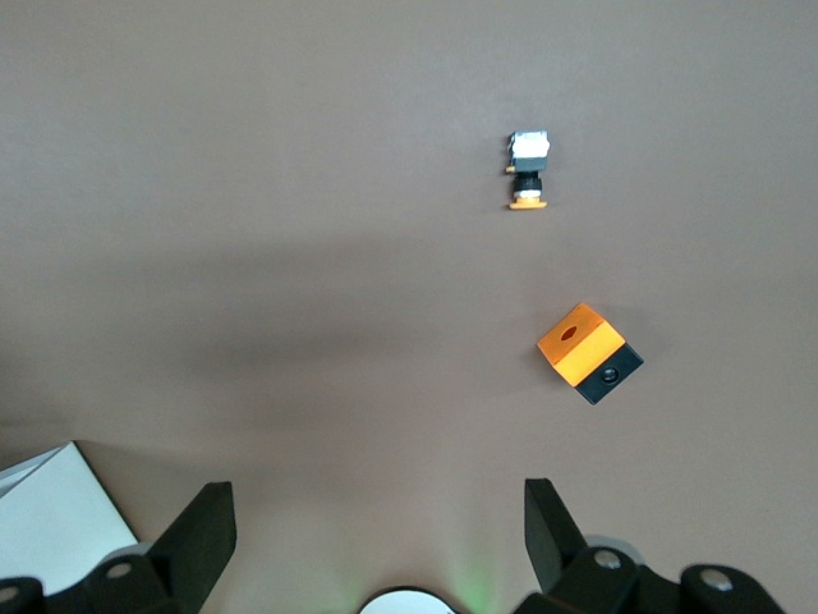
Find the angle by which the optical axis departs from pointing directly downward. 16 degrees
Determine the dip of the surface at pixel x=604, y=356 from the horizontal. 1 degree
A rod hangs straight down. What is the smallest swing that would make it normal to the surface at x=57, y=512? 87 degrees
